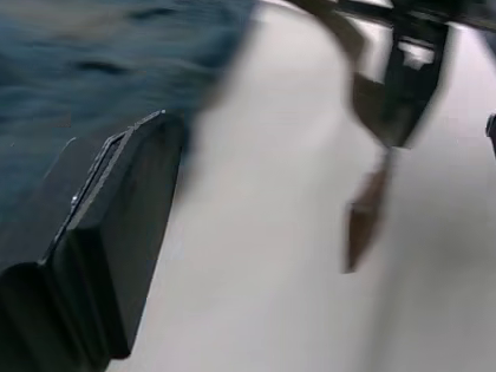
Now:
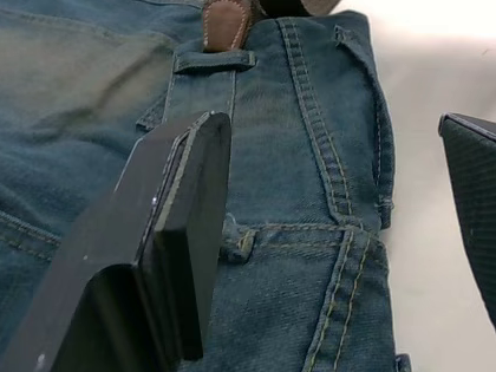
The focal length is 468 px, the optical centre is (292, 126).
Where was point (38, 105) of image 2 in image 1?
hidden
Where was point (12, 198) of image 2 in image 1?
hidden
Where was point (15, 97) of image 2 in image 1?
hidden
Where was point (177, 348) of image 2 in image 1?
on the gripper
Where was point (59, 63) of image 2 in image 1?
hidden
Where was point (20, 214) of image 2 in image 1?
hidden
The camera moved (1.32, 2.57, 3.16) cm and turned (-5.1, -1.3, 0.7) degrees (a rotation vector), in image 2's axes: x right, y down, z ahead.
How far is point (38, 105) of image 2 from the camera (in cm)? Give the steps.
Match in image 1: hidden, so can't triangulate
Estimated depth: about 25.3 cm
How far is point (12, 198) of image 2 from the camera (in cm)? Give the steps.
Match in image 1: hidden, so can't triangulate
Estimated depth: about 19.3 cm
